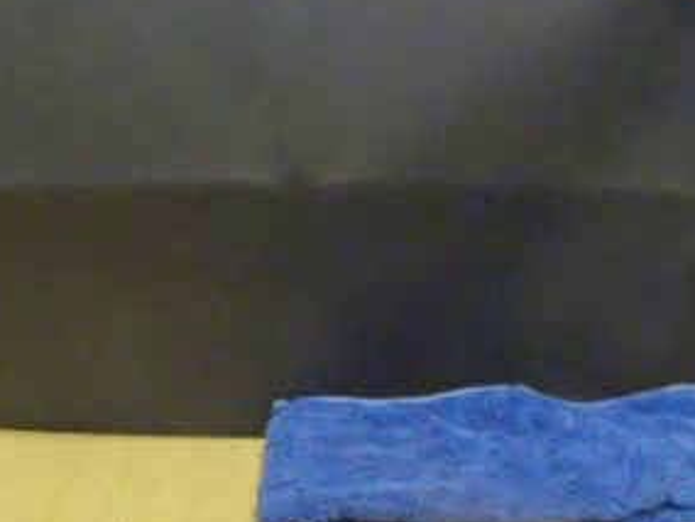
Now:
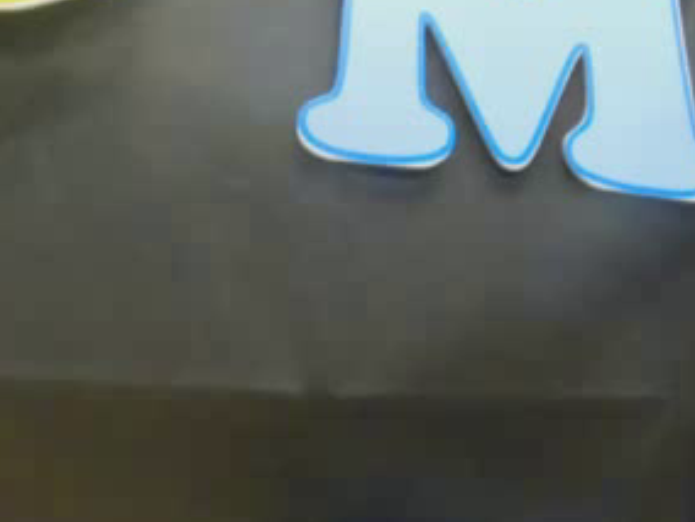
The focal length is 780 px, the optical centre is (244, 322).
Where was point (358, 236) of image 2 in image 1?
[330, 13]
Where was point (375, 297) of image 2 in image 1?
[355, 80]
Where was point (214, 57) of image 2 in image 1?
out of view
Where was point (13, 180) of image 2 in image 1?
out of view
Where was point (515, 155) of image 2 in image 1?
out of view
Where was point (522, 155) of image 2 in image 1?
out of view
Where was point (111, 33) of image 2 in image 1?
out of view
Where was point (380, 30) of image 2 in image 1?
out of view
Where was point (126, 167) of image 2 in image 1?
out of view
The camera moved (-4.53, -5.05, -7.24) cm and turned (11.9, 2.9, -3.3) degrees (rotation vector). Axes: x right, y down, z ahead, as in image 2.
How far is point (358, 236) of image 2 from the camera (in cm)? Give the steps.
In image 1: (330, 13)
Lens distortion: too large to triangulate
Depth: about 59.2 cm
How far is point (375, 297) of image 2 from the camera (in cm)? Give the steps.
In image 1: (355, 80)
Lens distortion: too large to triangulate
Depth: about 59.1 cm
